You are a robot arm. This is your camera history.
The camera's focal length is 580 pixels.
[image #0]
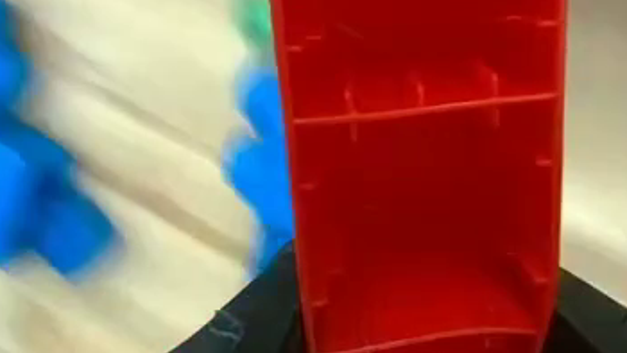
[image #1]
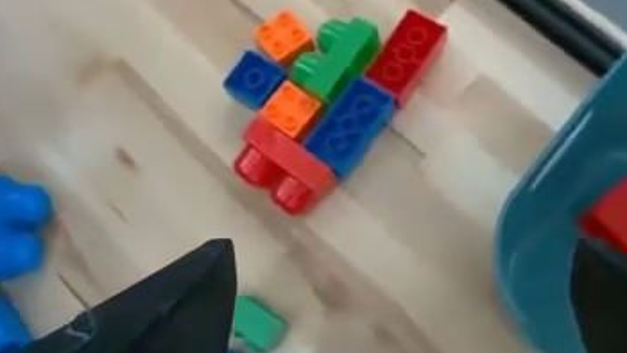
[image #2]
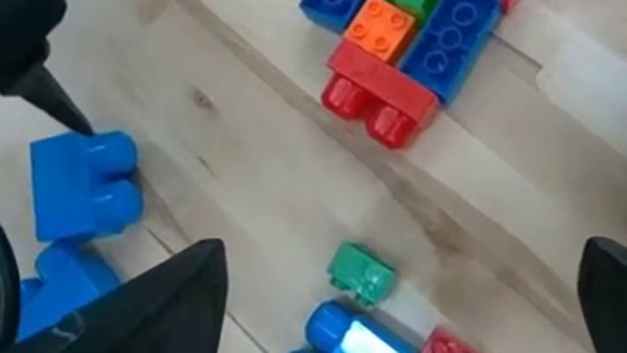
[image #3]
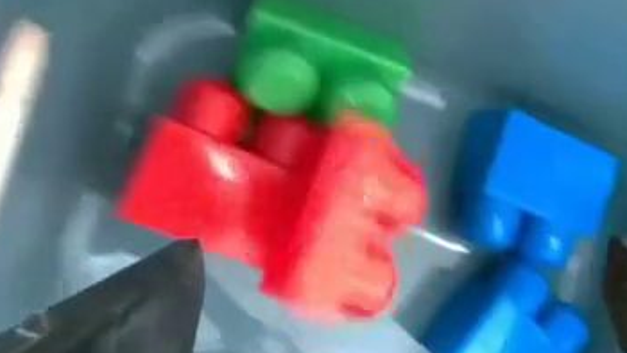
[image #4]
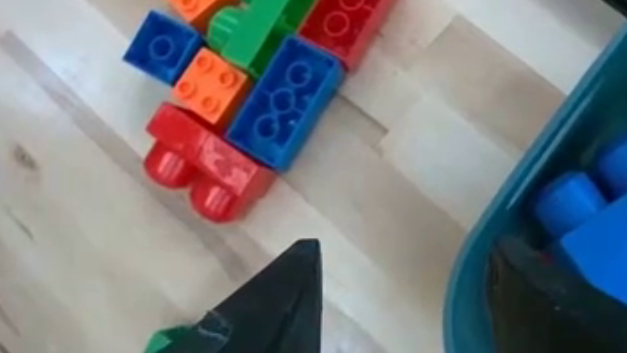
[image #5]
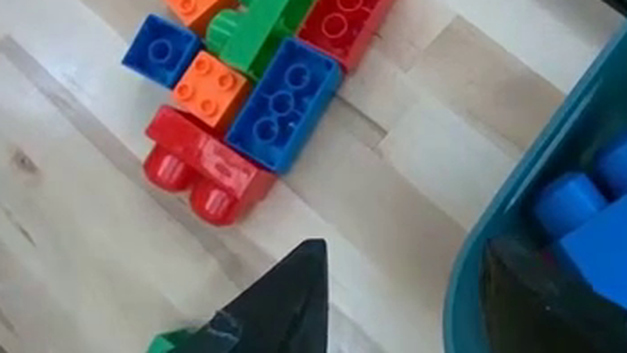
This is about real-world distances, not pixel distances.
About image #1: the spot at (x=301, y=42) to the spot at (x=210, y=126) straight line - 8.9 centimeters
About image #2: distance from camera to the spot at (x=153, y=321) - 7.6 centimeters
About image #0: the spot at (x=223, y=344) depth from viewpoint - 6.7 centimeters
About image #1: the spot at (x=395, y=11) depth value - 43.4 centimeters
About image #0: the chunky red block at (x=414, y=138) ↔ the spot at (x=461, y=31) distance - 1.4 centimeters
